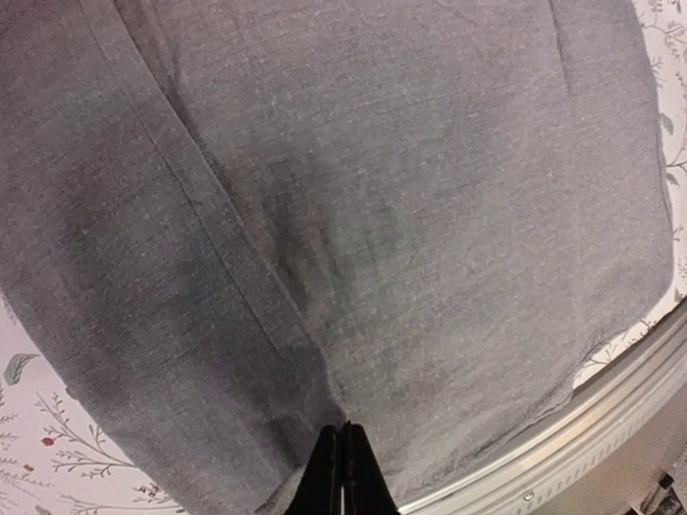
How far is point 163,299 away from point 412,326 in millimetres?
94

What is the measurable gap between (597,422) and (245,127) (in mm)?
322

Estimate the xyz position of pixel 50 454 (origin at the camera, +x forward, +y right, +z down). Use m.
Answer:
(0.129, -0.151, 0.105)

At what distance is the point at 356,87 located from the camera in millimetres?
113

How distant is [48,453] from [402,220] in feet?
0.685

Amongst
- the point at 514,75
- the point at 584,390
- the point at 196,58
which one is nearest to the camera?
the point at 196,58

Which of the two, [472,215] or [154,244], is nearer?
[154,244]

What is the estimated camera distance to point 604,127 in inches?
5.57

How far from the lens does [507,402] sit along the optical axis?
0.171m

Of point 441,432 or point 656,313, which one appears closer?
point 441,432

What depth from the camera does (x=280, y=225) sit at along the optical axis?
120mm

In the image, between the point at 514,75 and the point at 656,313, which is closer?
the point at 514,75

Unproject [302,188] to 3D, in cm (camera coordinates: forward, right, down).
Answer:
(11.8, -1.3, -2.1)

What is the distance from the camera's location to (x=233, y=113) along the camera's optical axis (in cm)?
10.6

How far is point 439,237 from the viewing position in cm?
13.5

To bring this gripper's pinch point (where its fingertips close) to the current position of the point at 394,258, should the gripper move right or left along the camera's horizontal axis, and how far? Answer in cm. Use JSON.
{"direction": "right", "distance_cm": 1.9}

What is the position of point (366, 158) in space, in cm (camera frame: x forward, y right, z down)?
(12.0, 0.9, -3.2)

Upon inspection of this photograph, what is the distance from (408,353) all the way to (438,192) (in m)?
0.066

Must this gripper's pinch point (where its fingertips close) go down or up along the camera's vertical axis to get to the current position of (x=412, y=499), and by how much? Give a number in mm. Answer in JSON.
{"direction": "down", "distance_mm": 103}

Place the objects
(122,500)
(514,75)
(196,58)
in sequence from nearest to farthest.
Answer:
1. (196,58)
2. (514,75)
3. (122,500)

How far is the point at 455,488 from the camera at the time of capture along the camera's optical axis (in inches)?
7.88

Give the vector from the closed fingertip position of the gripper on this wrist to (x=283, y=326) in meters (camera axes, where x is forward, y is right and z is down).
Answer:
(0.036, -0.021, -0.025)

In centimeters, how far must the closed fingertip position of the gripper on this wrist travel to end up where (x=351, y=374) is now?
4.9

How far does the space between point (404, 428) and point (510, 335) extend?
66mm

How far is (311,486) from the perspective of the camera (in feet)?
0.208

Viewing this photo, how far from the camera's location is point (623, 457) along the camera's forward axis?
27.9 cm

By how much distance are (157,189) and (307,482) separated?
0.093 meters
